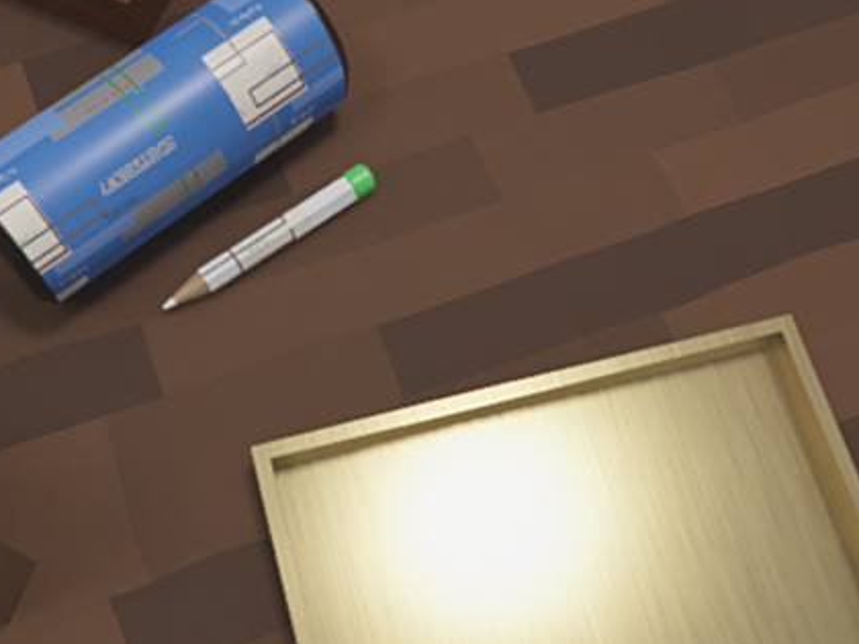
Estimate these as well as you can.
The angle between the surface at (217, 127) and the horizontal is 51°.
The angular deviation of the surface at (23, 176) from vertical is 86°.
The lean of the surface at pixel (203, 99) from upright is 61°.
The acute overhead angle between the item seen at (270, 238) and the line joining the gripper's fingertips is 36°.
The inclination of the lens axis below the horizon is 67°.
